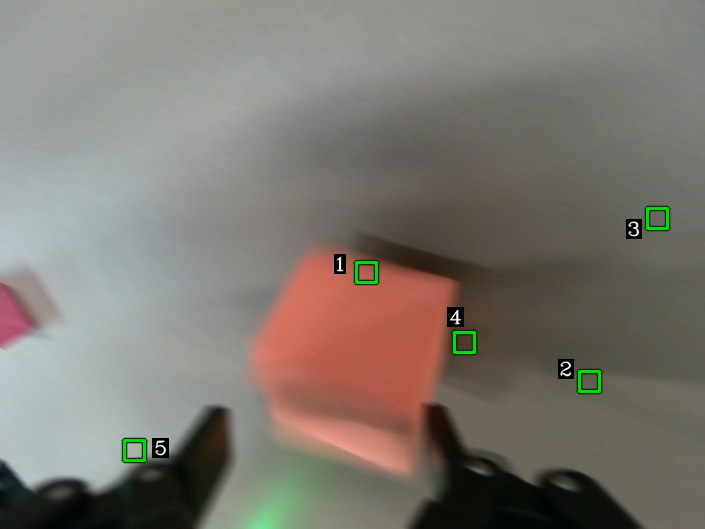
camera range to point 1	6.6 inches
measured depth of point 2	7.3 inches
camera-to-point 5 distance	17.4 inches
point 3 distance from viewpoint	5.8 inches
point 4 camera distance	8.0 inches
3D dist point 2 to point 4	2.2 inches
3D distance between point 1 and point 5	16.1 inches
